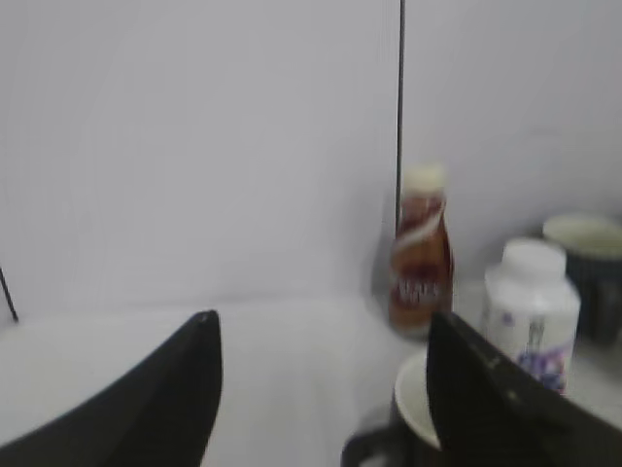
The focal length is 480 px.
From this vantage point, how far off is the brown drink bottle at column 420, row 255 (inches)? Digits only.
15.9
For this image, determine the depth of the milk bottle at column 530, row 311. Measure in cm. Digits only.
32.1
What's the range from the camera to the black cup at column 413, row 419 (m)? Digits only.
0.250
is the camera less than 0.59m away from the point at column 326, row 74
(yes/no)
yes
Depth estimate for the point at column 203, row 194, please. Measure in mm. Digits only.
456
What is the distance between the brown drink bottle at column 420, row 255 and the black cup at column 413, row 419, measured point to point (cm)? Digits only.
17.4
